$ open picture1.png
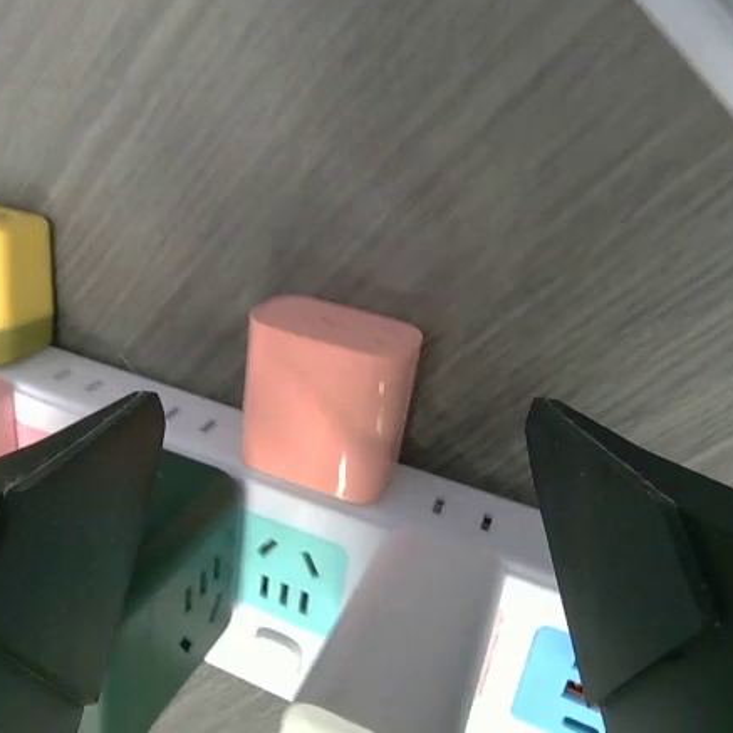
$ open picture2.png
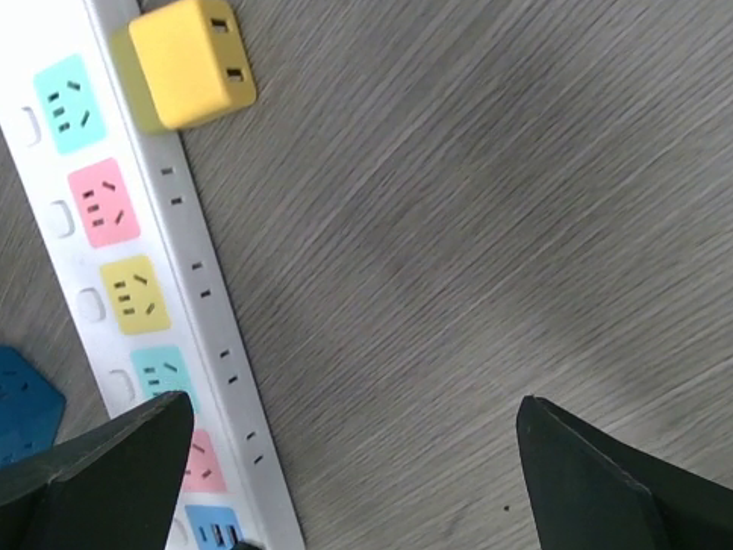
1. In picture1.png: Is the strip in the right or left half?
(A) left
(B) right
(B) right
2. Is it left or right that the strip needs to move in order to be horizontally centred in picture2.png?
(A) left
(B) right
(B) right
